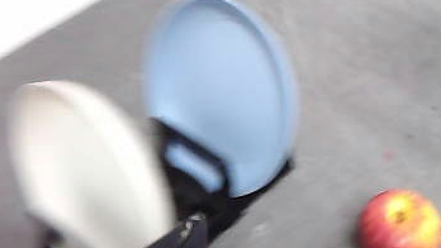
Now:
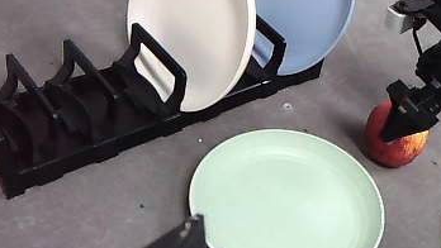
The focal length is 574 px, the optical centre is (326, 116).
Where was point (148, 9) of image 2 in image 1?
[47, 183]
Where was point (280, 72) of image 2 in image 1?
[237, 194]
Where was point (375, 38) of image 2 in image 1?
[354, 80]
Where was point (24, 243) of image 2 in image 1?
out of view
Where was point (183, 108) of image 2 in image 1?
out of view
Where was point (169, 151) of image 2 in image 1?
out of view
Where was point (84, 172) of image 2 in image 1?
out of view
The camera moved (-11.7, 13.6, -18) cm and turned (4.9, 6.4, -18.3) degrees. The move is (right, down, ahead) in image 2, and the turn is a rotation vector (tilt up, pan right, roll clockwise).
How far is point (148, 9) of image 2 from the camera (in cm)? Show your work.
Same point in image 1: (47, 183)
Lens distortion: small
Without the rotation = (47, 183) rotated by (-4.9, -6.4, 18.3) degrees = (-54, 130)
Shift in x = -54 − 148 = -202 px
Pixels from centre = -54 − 326 = -380 px
Depth = (focal length × move right − pixels from centre × move ahead) / shift = (574 × (-11.7) − (-380) × (-18)) / (-202) = (-6715.8 − 6840) / (-202) = -13555.8 / (-202) = 67.1 cm
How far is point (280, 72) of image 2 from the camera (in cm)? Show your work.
Same point in image 1: (237, 194)
Lens distortion: small
Without the rotation = (237, 194) rotated by (-4.9, -6.4, 18.3) degrees = (140, 203)
Shift in x = 140 − 280 = -140 px
Pixels from centre = 140 − 326 = -186 px
Depth = (focal length × move right − pixels from centre × move ahead) / shift = (574 × (-11.7) − (-186) × (-18)) / (-140) = (-6715.8 − 3348) / (-140) = -10063.8 / (-140) = 71.9 cm
